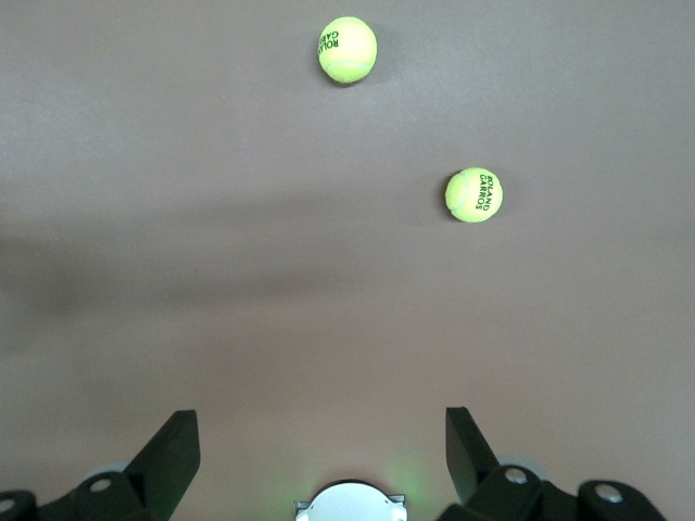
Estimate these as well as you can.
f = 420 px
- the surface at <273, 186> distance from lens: 56 centimeters
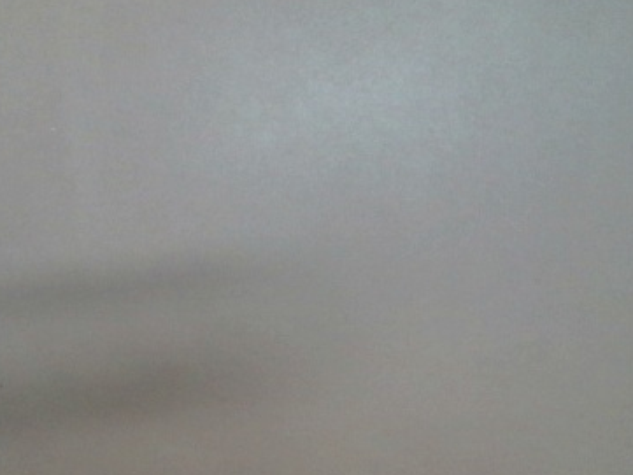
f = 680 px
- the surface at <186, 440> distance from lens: 61 centimeters
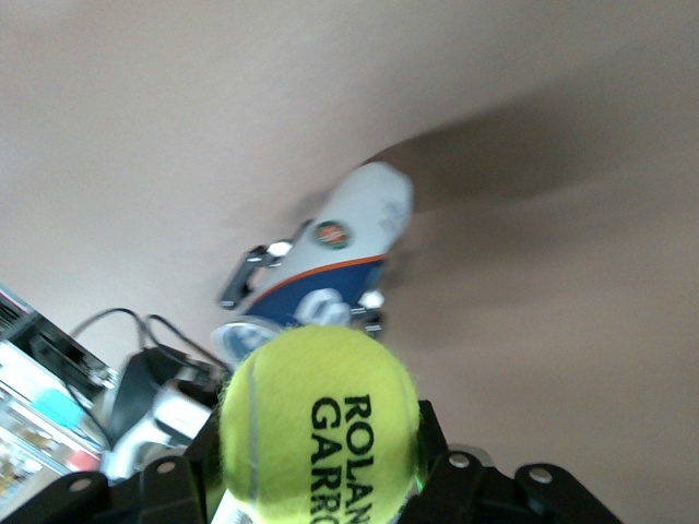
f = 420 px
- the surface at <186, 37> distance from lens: 38 centimeters
